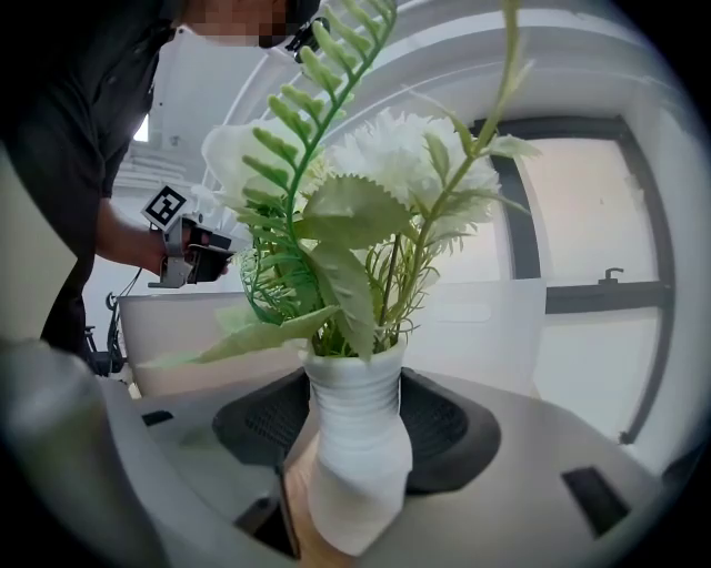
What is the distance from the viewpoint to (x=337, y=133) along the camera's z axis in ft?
2.38

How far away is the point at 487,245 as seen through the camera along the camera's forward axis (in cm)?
63.3

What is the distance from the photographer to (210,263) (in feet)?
0.79

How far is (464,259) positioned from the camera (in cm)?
69.7

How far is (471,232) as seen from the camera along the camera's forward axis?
67.3cm

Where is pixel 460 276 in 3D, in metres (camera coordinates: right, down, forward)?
(0.494, -0.046, 0.709)

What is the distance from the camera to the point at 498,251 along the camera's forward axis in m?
0.60

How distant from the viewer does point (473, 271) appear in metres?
0.67

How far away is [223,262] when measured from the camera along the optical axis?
0.25 m
